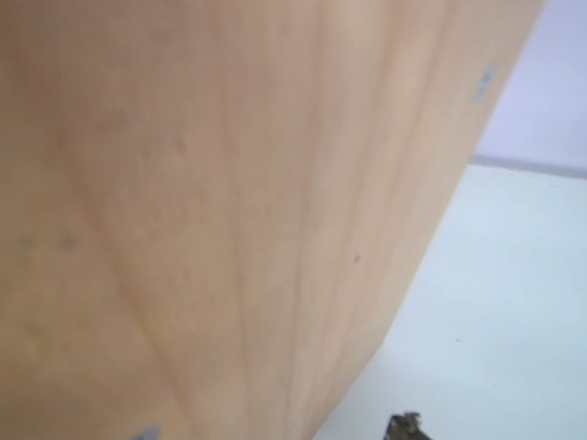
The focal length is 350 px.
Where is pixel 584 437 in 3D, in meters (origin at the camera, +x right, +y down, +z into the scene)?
(0.169, 0.124, 0.252)

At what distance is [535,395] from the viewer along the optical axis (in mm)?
266

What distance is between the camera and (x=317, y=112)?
62 millimetres

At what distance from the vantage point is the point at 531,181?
15.95 inches

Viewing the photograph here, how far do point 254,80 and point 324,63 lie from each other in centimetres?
1.4

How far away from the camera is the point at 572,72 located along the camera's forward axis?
38.6 cm

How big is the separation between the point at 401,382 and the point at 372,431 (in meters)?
0.040

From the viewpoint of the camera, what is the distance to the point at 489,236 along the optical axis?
356 mm

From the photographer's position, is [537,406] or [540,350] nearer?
[537,406]

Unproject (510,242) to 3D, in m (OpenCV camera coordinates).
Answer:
(0.179, 0.020, 0.353)

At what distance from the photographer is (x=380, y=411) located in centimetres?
24.8

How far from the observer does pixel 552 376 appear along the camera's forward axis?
0.907ft

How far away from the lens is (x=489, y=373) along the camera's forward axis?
27.3 cm

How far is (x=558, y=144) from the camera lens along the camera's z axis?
42.9 cm

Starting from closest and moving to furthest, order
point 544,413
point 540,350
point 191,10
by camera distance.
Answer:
point 191,10 < point 544,413 < point 540,350

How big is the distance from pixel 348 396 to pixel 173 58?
25.6 centimetres

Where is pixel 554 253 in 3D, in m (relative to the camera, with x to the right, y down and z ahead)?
(0.206, 0.028, 0.346)

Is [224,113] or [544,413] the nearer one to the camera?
[224,113]

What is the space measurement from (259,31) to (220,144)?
0.046 ft

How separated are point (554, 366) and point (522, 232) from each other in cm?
11.7

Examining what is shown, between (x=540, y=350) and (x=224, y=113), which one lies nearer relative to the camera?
(x=224, y=113)

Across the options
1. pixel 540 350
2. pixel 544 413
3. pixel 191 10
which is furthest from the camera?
pixel 540 350
